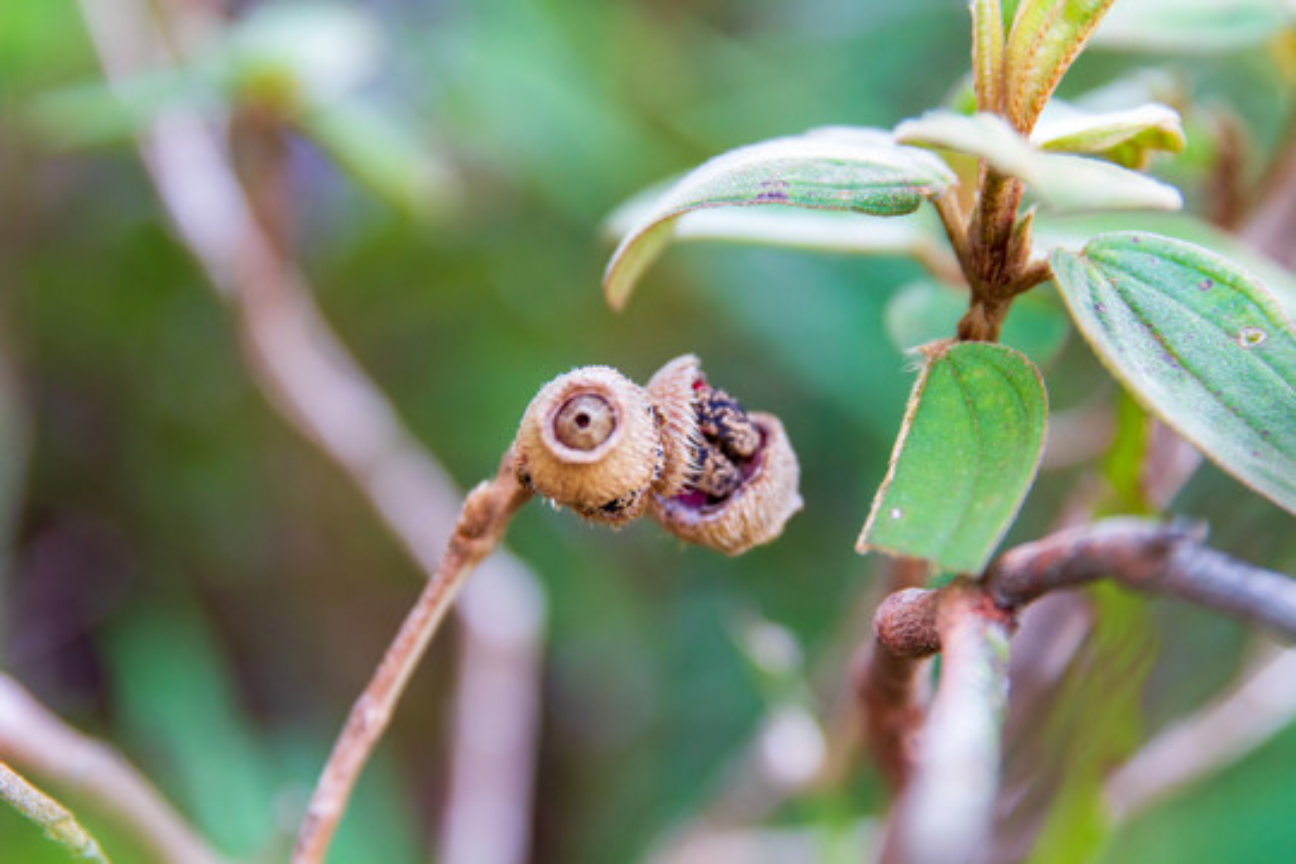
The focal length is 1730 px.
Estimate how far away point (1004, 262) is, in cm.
9.7
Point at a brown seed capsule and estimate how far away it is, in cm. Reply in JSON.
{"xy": [733, 478], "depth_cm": 10.2}
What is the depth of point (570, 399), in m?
0.092
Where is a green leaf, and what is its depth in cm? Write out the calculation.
Location: (783, 186)
Edges: (613, 253), (934, 157)
Size in the image = √((934 − 613)² + (253 − 157)²) = 335 px
Actual size ≈ 1.8 cm
Depth = focal length × actual size ÷ size in the image = 1730 × 1.8 ÷ 335 = 9.3 cm
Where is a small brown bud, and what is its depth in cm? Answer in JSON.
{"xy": [591, 445], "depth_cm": 9.2}
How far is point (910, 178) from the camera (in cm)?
9.5
